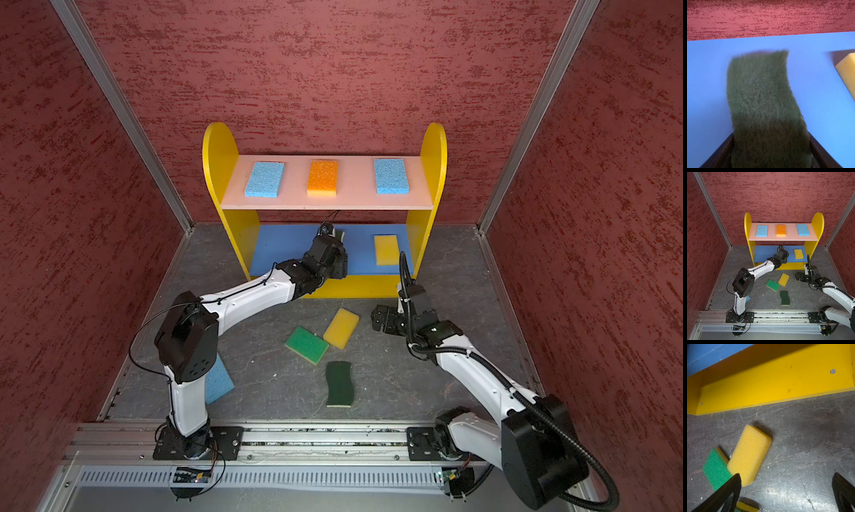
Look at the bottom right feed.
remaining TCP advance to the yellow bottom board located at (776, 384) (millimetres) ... 177
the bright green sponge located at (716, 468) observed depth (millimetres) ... 249
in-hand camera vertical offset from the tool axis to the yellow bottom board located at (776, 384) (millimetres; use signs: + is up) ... 70
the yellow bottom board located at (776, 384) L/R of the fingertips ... left
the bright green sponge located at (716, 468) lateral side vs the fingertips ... left
